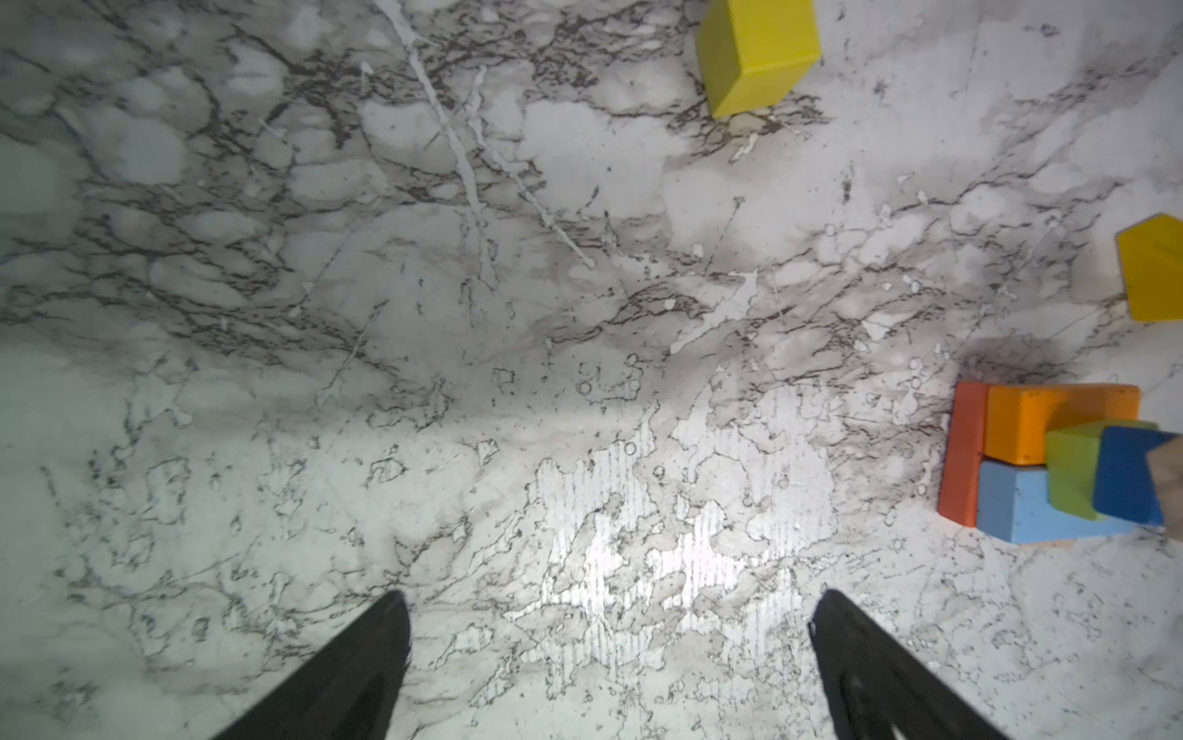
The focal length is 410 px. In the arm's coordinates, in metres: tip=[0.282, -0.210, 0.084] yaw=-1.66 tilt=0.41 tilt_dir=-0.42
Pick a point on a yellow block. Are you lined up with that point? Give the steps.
Yellow block: pixel (758, 37)
Spot straight below the gripper: (576, 495)
Error right in the image ≈ 0.059 m
Error up in the image ≈ 0.155 m
Image right, in the arm's axes = (cos(yaw), sin(yaw)) = (cos(-1.66), sin(-1.66)) = (-0.089, -0.996)
Image up, in the arm's axes = (-sin(yaw), cos(yaw)) = (0.996, -0.089)
Move = error right × image right + error up × image up = 0.059 × (-0.089, -0.996) + 0.155 × (0.996, -0.089) = (0.149, -0.073) m
New position = tip + move = (0.282, -0.210) + (0.149, -0.073) = (0.431, -0.283) m
Length of the move = √(0.149² + (-0.073)²) = 0.166 m
Lined up (within 0.02 m)? 0.166 ≥ 0.02, so no
